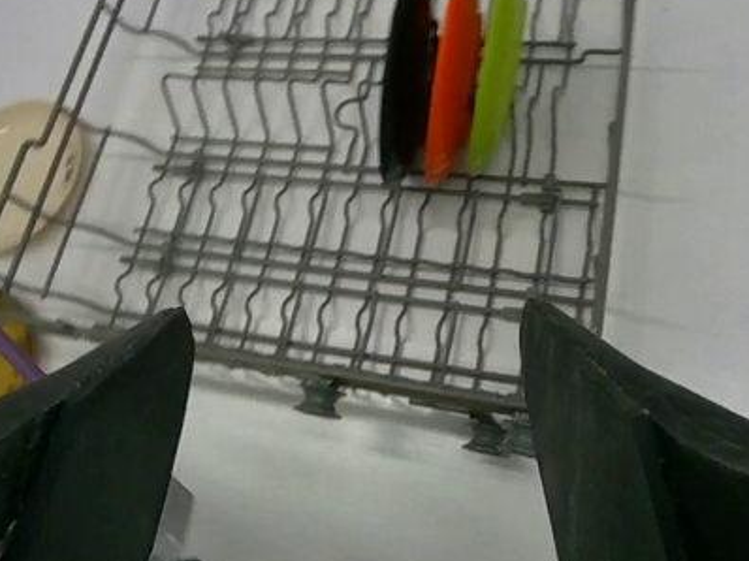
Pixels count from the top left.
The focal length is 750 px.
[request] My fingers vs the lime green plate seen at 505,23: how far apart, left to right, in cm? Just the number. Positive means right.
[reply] 7.7
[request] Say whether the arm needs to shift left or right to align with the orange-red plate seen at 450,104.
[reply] right
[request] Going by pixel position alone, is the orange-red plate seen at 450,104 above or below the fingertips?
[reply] above
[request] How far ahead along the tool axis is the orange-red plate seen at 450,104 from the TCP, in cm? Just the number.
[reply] 25.0
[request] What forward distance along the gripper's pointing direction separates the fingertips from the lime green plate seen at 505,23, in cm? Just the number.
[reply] 27.8
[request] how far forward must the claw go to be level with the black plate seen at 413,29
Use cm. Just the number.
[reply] 29.7
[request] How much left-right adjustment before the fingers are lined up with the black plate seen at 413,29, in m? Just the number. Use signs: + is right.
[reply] 0.025
